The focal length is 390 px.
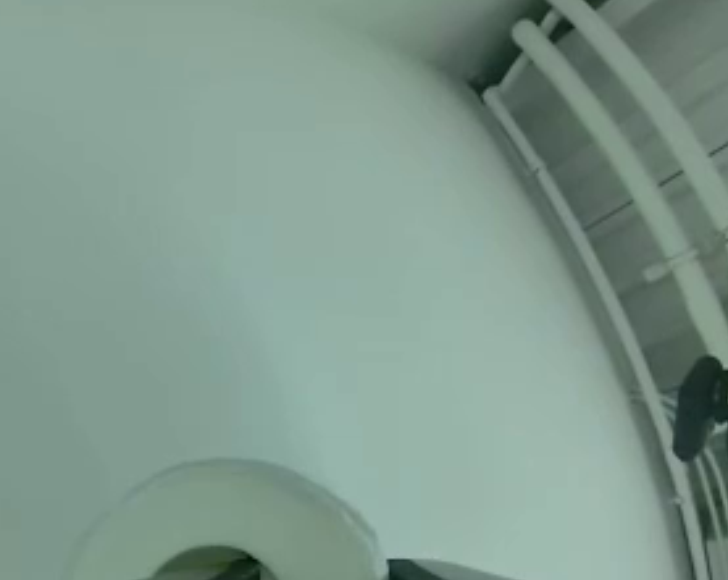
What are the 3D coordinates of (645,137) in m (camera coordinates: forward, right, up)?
(1.364, 1.048, 0.605)

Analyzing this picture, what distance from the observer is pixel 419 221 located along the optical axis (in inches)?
30.83

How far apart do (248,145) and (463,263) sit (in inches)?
18.78

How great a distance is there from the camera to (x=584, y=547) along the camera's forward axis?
671mm

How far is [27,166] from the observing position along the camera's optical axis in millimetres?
340

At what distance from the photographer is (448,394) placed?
594 mm

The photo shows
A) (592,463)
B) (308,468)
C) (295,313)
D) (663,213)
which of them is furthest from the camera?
(663,213)

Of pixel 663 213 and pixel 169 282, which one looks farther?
pixel 663 213

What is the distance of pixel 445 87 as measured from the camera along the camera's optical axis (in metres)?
1.40

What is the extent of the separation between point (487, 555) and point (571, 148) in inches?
64.04

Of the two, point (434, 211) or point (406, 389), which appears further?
point (434, 211)

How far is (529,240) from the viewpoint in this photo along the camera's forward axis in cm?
117.4

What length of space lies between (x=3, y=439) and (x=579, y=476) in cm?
98.7

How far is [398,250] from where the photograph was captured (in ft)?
2.25

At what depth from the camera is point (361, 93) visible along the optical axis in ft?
3.00

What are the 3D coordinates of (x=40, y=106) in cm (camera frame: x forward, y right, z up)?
(38.3, -37.5, 24.4)

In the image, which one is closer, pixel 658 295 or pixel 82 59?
pixel 82 59

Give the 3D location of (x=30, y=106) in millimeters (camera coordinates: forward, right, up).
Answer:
(374, -383, 244)

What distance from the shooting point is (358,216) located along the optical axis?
657 mm

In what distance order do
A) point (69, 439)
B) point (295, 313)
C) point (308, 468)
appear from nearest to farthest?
1. point (69, 439)
2. point (308, 468)
3. point (295, 313)

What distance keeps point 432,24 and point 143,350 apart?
4.528ft

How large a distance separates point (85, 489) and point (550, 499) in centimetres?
75.6

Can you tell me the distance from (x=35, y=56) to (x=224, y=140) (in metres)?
0.29
